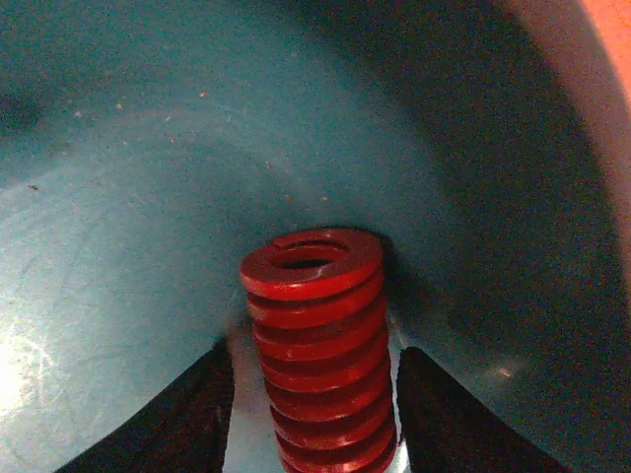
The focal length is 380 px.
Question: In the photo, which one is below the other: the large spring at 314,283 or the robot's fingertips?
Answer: the robot's fingertips

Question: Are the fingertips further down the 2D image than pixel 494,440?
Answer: no

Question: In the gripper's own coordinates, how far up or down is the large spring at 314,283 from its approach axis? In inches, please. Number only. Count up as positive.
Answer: +1.3

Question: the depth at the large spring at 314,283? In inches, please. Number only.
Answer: 2.8

